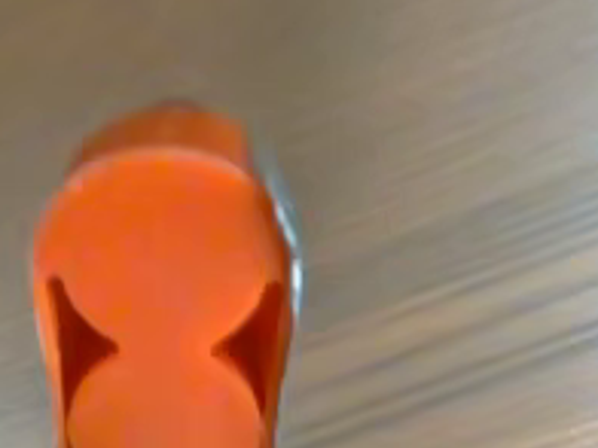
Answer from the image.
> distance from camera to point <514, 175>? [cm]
16.7
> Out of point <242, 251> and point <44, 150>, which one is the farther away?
point <44, 150>
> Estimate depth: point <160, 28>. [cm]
14.8
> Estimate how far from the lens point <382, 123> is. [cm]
16.0
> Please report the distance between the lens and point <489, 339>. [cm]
17.7
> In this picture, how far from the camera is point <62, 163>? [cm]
15.2
